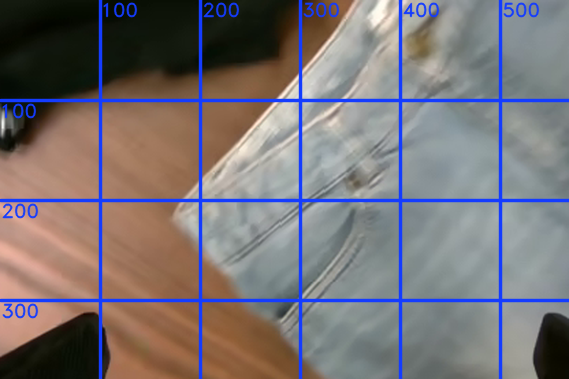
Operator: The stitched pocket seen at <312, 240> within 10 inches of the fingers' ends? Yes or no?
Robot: yes
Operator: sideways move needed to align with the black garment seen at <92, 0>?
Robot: Approximately 3.9 inches to the left.
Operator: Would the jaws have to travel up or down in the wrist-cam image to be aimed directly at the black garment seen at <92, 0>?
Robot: Shift up.
